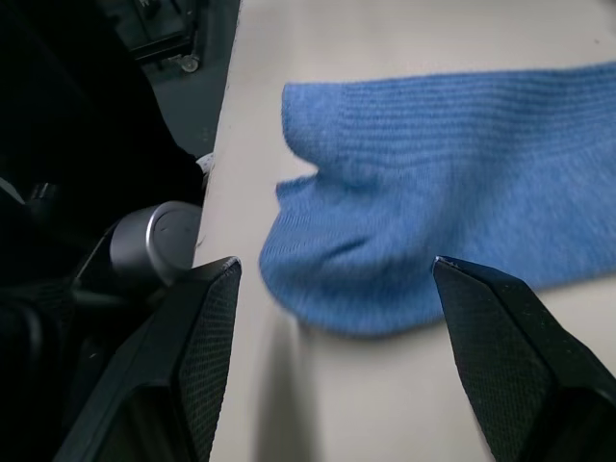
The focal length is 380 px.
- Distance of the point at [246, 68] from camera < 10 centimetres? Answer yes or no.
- No.
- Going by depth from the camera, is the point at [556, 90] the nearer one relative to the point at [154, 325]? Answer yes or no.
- No.
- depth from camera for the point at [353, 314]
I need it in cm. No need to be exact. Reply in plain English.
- Close to 11 centimetres.
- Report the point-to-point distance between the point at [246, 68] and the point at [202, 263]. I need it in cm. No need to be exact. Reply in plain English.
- ~12 centimetres
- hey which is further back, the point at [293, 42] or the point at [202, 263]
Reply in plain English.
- the point at [293, 42]
